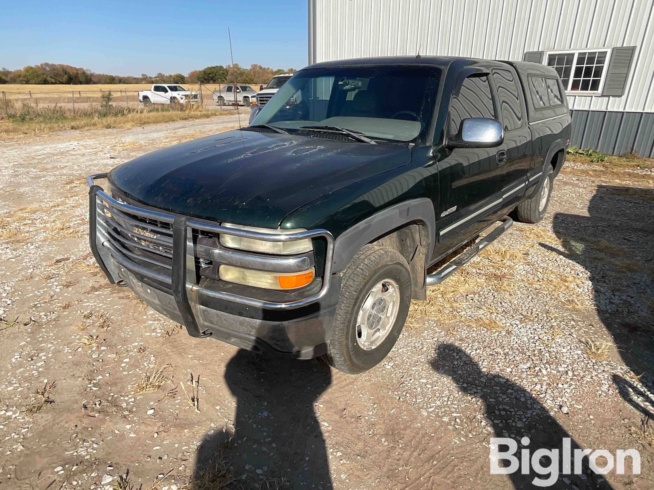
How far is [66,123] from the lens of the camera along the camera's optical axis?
690 inches

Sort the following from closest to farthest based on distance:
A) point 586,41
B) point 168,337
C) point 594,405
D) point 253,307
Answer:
point 253,307 → point 594,405 → point 168,337 → point 586,41

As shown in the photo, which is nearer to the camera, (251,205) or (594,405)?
(251,205)

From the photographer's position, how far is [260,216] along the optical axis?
2.05 m

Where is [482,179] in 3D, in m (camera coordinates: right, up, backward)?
(1.32, 0.55, -3.46)

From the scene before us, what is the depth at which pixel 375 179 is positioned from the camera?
2.41 m

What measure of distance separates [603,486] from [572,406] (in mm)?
534

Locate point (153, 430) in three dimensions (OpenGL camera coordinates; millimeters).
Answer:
(-986, -1055, -2314)

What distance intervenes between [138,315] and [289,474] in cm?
206

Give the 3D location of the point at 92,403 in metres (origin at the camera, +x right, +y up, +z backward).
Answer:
(-1.44, -0.98, -2.51)

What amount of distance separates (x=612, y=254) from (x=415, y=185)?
11.0 feet

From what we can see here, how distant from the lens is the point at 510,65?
4.21 m

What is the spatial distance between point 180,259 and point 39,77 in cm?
7735

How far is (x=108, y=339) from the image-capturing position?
3143 mm

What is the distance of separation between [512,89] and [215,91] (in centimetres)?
3026

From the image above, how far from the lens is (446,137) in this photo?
2.99m

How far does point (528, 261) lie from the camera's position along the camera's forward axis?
450 cm

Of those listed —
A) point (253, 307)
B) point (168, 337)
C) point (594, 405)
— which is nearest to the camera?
point (253, 307)

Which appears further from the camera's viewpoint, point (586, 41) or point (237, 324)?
point (586, 41)

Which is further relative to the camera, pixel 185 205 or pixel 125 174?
pixel 125 174

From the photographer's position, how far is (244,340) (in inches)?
86.7

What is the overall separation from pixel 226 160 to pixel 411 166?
1.21 meters

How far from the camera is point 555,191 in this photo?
739cm
